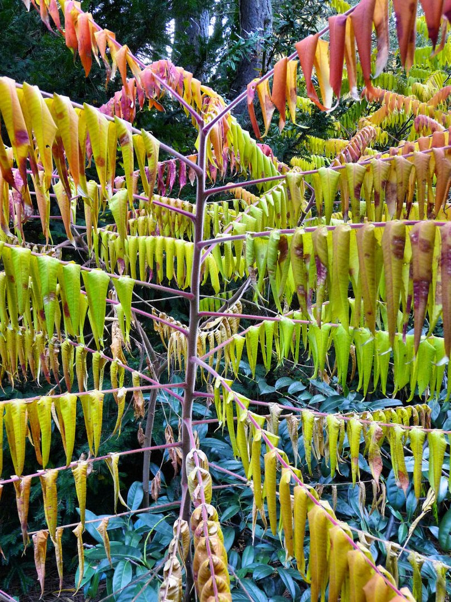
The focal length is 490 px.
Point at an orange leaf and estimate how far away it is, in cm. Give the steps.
Location: (337, 51)
Opposite edges: (337, 97), (338, 14)
Apparent size = sqrt((338 - 337)**2 + (97 - 14)**2) = 83 px
True size ~ 7.9 cm
Distance = focal length * true size / apparent size = 490 * 7.9 / 83 = 46.6 cm
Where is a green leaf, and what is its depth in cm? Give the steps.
Location: (97, 301)
Opposite edges: (95, 270), (99, 350)
Apparent size = sqrt((99 - 95)**2 + (350 - 270)**2) = 80 px
True size ~ 8.5 cm
Distance = focal length * true size / apparent size = 490 * 8.5 / 80 = 52.1 cm
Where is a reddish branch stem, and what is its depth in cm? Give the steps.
Location: (295, 475)
Opposite edges: (200, 359), (405, 600)
Apparent size = sqrt((405 - 200)**2 + (600 - 359)**2) = 316 px
True size ~ 30.7 cm
Distance = focal length * true size / apparent size = 490 * 30.7 / 316 = 47.6 cm
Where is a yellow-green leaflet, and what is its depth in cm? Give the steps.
Location: (392, 270)
Opposite edges: (391, 345), (393, 221)
Apparent size = sqrt((393 - 391)**2 + (345 - 221)**2) = 124 px
True size ~ 11.0 cm
Distance = focal length * true size / apparent size = 490 * 11.0 / 124 = 43.5 cm
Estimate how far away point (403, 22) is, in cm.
41.4
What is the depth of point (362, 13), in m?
0.450
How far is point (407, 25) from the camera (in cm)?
41.8
